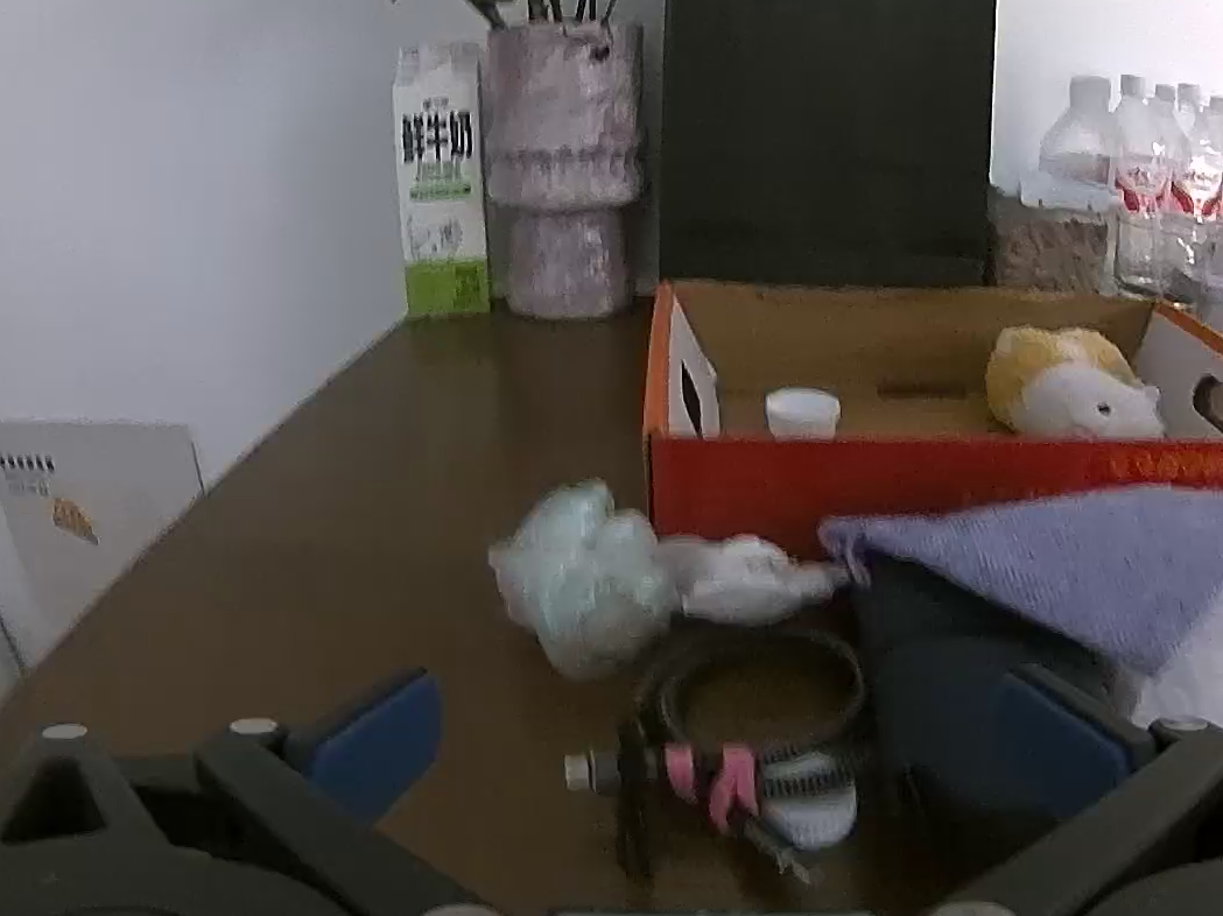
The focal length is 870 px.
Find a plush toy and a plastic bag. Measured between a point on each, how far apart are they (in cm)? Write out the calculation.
Plush toy: at (1053, 386), depth ≈ 44.3 cm
Plastic bag: at (581, 575), depth ≈ 27.9 cm
Difference across the image ≈ 23.7 cm
Depth difference = 44.3 - 27.9 = 16.4 cm
Distance = √(difference across the image² + depth difference²) = √(23.7² + 16.4²) = 28.8 cm
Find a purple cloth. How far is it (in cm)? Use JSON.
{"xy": [1118, 570], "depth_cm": 23.6}
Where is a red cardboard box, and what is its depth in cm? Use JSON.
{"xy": [916, 443], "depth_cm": 31.4}
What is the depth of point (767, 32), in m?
0.601
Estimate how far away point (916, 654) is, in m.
0.241
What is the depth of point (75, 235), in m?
0.794
